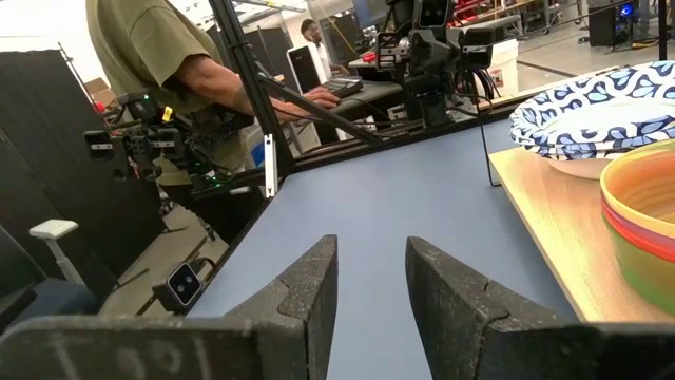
Q: How distant is the yellow bowl seen at (638, 175) from the gripper fingertips, in cm? Tell me briefly.
A: About 21.1 cm.
Q: Give the lateral move that would center the gripper on the green bowl seen at (648, 270). [cm] Tell me briefly.
A: Maybe 15.2 cm to the right.
Q: Which way, and how far, should the hand shift sideways to be centered on the red bowl seen at (655, 243), in cm? Tell me briefly.
A: About 14.3 cm to the right, I think.
Q: How far forward of the tool tip is the red bowl seen at (655, 243), along the tool axis, in cm? Tell me briefly.
A: Looks like 5.0 cm.
Q: How far to go forward till I'm level with the green bowl seen at (648, 270), in cm? Tell me briefly.
A: I'd say 5.7 cm.
Q: In the gripper's frame, what's the up/down move from the current aim to the green bowl seen at (648, 270), in cm? Tell me briefly.
A: Target offset 4.6 cm down.
